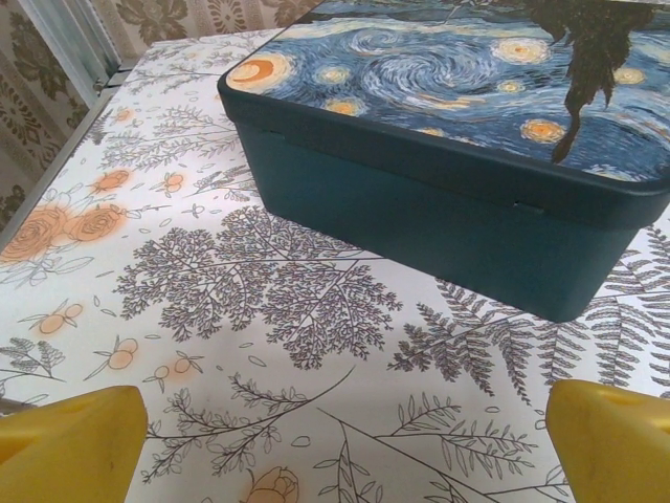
Question: Now find how far pixel 434,452 is from the box seen at 440,200. Tell me briefly.
Answer: Straight-line distance, the box seen at 440,200 to pixel 434,452: 90 mm.

Question: How far away does the box seen at 440,200 sit from the point where this was shot? Use a full sentence.
Answer: The image puts the box seen at 440,200 at a depth of 153 mm.

Question: What's the z-distance of pixel 313,111 from the camera? Use a full sentence.
Answer: Pixel 313,111 lies at roughly 155 mm from the camera.

Question: Can you estimate how far pixel 229,62 is from pixel 67,483? Use a full sentence.
Answer: The vector from pixel 67,483 to pixel 229,62 has a length of 356 mm.

Question: Could you estimate how far pixel 229,62 is from the camera? Use a full sentence.
Answer: The distance between the lens and pixel 229,62 is 356 mm.

Question: What's the depth of pixel 253,205 in this frame? Use a full sentence.
Answer: Measured from the camera, pixel 253,205 is 234 mm away.

Question: Need depth of pixel 67,483 from the camera. Use a full sentence.
Answer: The scene depth at pixel 67,483 is 69 mm.

